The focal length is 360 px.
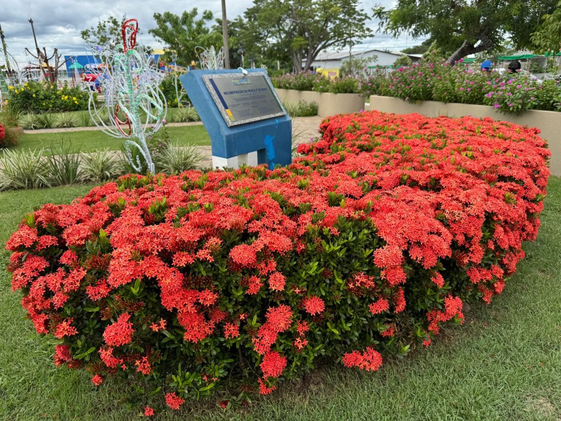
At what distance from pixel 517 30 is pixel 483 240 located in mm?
16014

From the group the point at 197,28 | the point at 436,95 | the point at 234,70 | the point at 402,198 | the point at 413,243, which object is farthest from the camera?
the point at 197,28

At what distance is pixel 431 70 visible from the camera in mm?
9461

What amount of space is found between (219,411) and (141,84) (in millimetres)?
4338

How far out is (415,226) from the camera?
6.57ft

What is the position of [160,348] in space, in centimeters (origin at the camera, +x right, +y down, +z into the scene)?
(-63, 73, 191)

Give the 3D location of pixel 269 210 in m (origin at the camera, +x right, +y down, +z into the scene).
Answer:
(-0.06, 0.00, 2.05)

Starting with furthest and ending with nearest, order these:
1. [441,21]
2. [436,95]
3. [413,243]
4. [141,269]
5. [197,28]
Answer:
[197,28] → [441,21] → [436,95] → [413,243] → [141,269]

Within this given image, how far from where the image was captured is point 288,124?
500cm

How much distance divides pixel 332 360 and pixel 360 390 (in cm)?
24

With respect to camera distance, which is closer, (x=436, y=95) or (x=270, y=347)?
(x=270, y=347)

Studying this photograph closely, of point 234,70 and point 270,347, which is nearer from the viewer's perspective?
point 270,347

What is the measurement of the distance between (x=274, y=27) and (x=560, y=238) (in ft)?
118

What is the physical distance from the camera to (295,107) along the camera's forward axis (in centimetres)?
1496

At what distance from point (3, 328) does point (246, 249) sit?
7.32 ft

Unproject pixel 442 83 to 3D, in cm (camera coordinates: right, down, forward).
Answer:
(378, -296, 849)

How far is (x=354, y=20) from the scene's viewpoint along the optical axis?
110ft

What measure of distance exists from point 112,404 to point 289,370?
1.04 metres

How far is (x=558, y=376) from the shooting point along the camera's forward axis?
2.21 metres

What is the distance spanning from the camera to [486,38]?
49.9 feet

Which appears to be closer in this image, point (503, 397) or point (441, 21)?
point (503, 397)

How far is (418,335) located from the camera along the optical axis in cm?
218

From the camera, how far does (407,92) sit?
9484mm
